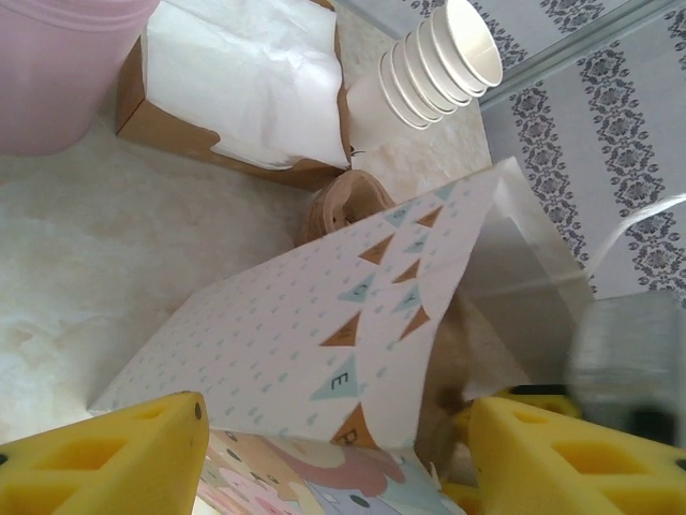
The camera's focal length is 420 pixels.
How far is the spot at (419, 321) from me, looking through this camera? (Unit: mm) 112
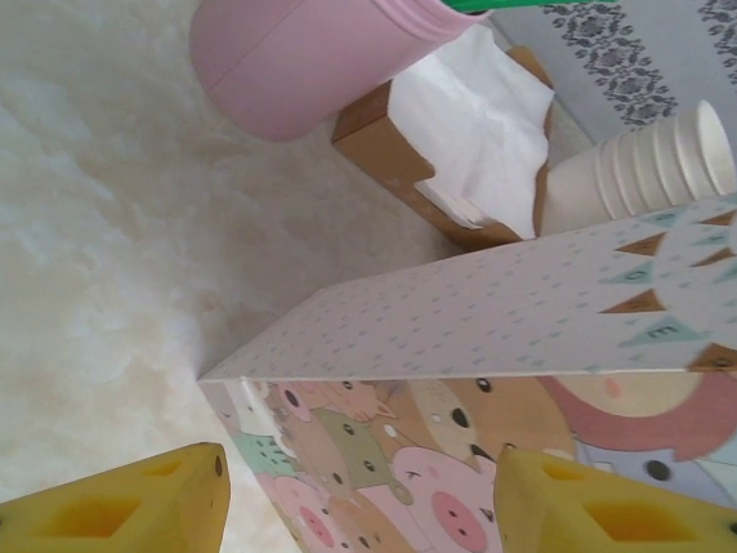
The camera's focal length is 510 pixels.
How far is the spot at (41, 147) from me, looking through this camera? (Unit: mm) 248
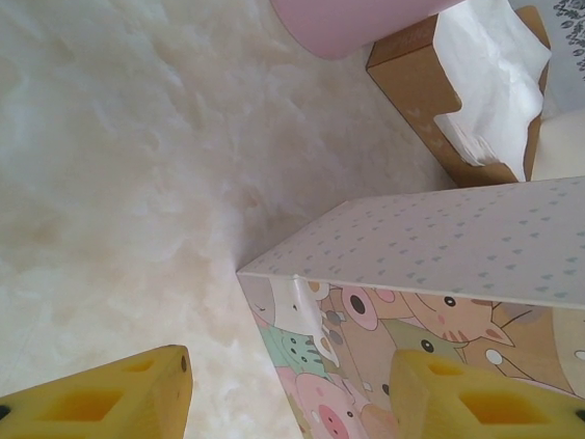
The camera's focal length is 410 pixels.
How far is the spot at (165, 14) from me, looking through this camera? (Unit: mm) 217
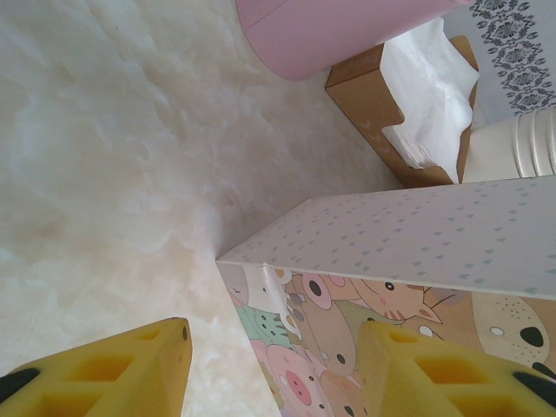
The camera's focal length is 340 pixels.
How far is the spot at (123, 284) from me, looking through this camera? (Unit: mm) 196
